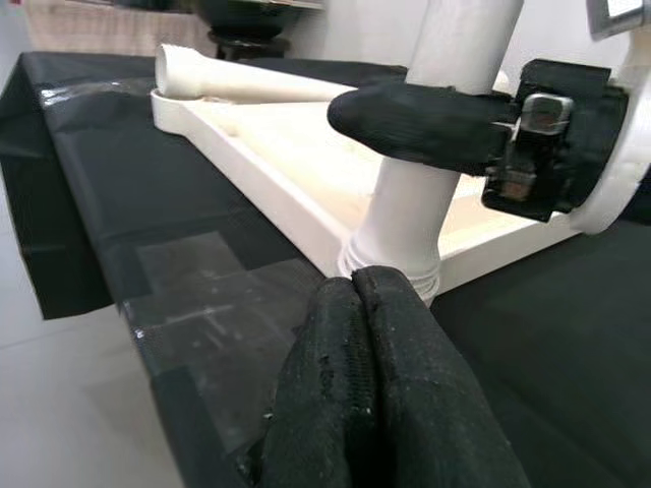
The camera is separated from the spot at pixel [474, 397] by 6.1 cm.
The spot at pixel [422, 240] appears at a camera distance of 20.7 cm.
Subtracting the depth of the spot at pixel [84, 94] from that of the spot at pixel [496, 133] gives -32.5 cm.
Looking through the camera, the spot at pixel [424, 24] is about 16.8 cm away.
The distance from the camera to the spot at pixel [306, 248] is 27.6 cm.
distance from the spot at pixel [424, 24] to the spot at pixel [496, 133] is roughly 5.4 cm
